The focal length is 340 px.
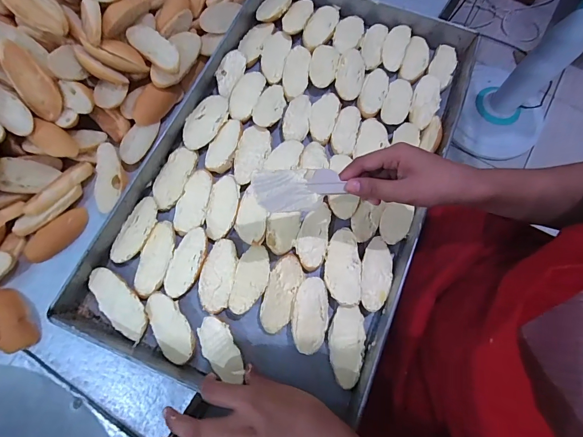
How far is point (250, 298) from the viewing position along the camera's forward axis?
1.386 feet

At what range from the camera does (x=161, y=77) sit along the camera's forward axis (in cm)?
46.8

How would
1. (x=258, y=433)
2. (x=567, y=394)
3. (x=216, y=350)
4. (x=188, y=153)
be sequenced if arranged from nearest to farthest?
1. (x=567, y=394)
2. (x=258, y=433)
3. (x=216, y=350)
4. (x=188, y=153)

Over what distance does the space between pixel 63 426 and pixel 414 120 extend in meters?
0.592

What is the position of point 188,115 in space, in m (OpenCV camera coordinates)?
(-0.151, -0.152, 0.490)

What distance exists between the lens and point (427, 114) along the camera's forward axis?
0.502m

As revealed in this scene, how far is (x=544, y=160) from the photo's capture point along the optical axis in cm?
146.0

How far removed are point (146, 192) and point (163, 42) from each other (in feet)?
0.703

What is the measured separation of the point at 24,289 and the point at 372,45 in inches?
24.28

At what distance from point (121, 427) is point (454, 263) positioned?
446 mm

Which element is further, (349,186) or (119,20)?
(119,20)

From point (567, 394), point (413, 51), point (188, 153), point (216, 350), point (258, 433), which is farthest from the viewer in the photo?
point (413, 51)

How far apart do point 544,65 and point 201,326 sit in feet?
3.745

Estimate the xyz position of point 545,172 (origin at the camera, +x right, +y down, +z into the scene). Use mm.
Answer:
(282, -52, 373)

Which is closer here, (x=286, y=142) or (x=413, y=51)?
(x=286, y=142)

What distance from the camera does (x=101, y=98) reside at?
48.1 cm

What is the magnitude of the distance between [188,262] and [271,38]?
0.379 m

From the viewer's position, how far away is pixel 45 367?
16.60 inches

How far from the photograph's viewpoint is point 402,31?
0.545 m

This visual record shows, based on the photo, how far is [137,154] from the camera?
0.487 m

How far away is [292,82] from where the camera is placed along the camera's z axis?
1.707 feet

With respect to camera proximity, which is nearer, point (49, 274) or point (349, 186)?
point (349, 186)

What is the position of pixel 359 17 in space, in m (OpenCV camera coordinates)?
(0.118, -0.347, 0.561)
